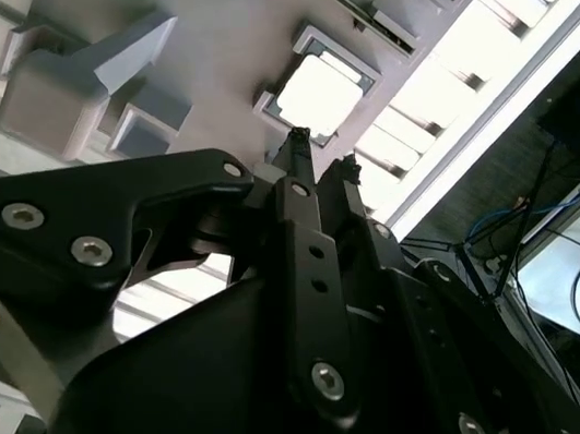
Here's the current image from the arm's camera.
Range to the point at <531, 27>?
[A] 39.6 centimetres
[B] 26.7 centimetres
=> B
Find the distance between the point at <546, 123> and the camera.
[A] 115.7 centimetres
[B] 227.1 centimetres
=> A
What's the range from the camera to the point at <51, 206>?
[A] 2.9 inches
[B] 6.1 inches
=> A
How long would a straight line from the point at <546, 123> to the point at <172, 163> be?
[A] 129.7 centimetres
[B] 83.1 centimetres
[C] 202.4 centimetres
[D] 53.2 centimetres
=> A
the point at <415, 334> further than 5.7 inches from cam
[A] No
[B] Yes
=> A
